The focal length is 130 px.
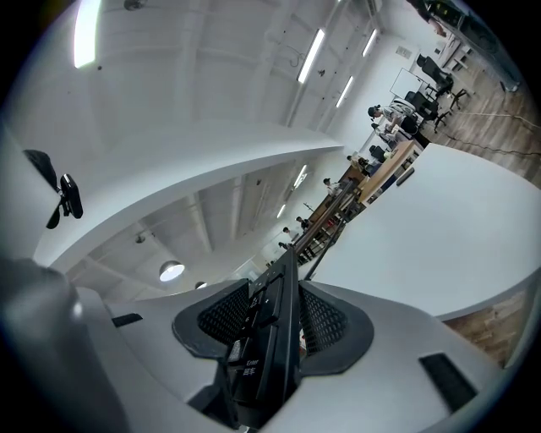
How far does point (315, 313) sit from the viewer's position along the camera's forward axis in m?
0.070

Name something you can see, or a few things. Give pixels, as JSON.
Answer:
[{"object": "keyboard", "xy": [254, 359]}]
